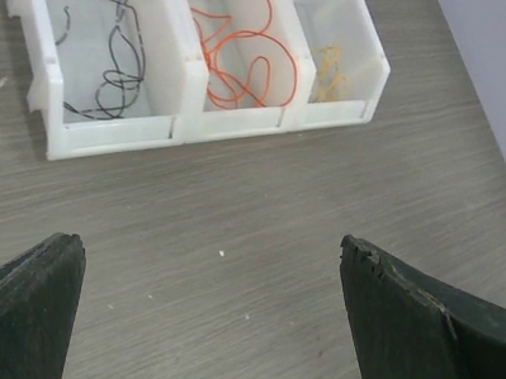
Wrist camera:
the divided bin at (174, 32) L/R of the jaws = left
the divided bin at (174, 32) approach depth from fingertips (inches) = 11
